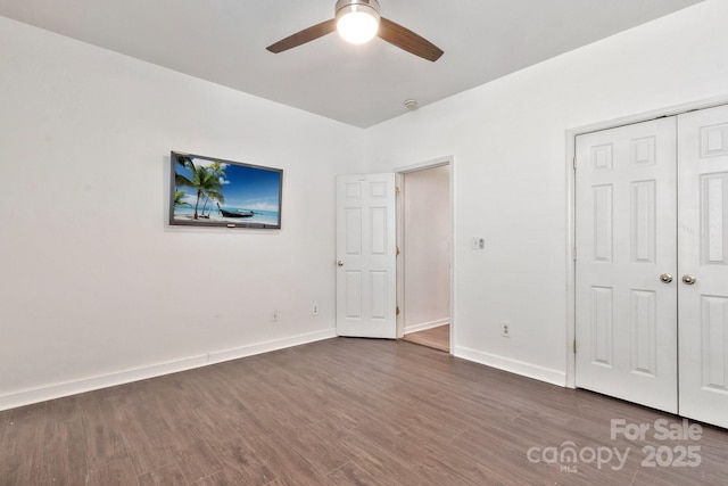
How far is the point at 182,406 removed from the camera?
2.50m

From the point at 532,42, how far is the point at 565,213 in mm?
1412

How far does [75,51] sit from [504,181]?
3.85m

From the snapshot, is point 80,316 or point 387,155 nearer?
point 80,316

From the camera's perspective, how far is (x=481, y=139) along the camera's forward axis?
3492 mm

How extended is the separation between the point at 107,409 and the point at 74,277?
1.07 metres

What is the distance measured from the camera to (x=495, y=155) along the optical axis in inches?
133

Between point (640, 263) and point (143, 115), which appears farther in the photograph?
point (143, 115)

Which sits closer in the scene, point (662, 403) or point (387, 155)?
point (662, 403)

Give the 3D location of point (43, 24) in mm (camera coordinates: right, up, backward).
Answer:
(-2404, 1640, -2559)

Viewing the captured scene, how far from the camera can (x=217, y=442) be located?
6.76 ft

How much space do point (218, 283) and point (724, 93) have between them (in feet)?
13.9

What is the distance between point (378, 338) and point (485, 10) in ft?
11.5

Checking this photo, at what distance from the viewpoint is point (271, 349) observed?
3812 mm

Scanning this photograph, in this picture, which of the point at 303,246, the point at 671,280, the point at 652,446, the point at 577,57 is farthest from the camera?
the point at 303,246

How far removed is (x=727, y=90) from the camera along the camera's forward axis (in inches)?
86.2

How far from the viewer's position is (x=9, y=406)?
2.46 m

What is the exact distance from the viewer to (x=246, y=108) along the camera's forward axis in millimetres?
3676

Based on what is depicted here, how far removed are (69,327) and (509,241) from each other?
3.82m

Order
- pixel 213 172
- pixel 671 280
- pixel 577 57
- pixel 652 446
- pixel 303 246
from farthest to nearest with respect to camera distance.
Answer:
pixel 303 246 → pixel 213 172 → pixel 577 57 → pixel 671 280 → pixel 652 446

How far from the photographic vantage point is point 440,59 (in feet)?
9.77

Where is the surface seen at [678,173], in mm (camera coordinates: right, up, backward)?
(2178, 480, -2359)

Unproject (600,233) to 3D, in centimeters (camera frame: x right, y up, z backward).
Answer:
(189, 7, -273)
